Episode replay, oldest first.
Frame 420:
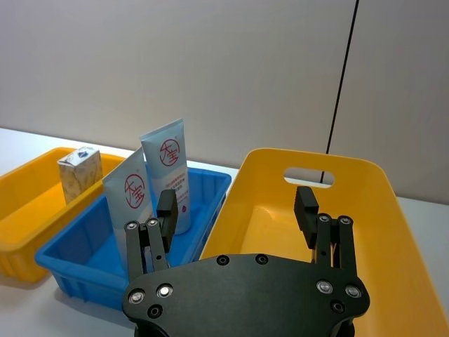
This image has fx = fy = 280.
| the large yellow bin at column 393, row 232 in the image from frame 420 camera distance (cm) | 30.7 |
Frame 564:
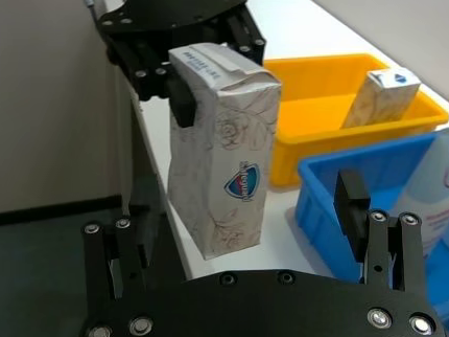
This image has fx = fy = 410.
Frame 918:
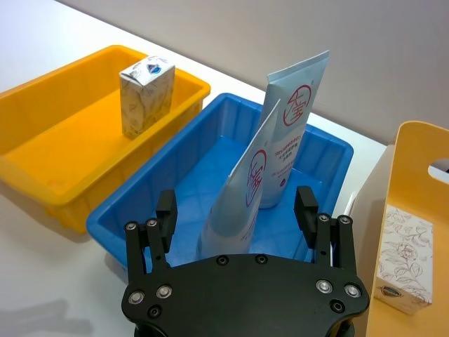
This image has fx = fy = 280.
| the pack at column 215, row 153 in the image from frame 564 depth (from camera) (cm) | 20.8 |
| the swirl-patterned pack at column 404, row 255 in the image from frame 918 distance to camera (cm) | 27.3 |
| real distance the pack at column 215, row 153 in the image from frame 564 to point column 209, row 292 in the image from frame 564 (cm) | 9.3 |
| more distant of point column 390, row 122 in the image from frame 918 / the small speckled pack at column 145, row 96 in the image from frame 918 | point column 390, row 122 in the image from frame 918 |
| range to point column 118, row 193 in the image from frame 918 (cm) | 24.6 |
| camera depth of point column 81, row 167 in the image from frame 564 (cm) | 118.6 |
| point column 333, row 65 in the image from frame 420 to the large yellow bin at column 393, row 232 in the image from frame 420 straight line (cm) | 28.1 |
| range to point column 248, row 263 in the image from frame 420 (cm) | 11.6 |
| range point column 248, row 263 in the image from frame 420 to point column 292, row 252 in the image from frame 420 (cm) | 31.5 |
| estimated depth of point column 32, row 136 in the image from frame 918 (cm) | 35.2 |
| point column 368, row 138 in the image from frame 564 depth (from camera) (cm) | 46.8 |
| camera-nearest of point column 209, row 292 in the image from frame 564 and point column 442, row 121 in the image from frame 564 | point column 209, row 292 in the image from frame 564 |
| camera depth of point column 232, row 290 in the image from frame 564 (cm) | 12.7 |
